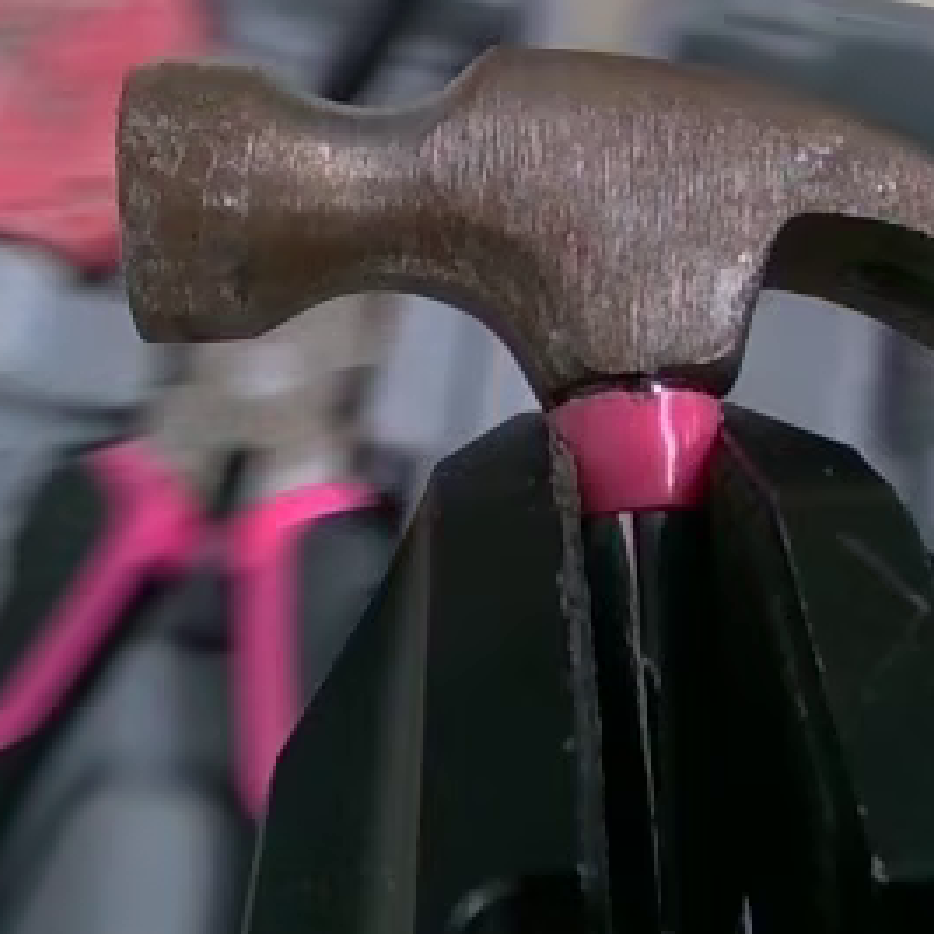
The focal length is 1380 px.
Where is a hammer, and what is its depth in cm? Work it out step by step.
Pixel: (575, 229)
Edges: (650, 61), (650, 379)
Span in the image = 379 - 61 = 318 px
Real span ≈ 2.3 cm
Distance = focal length · real span / span in the image = 1380 · 2.3 / 318 = 10.0 cm
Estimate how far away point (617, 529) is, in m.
0.088
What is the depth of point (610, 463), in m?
0.090
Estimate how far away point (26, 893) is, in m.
0.156
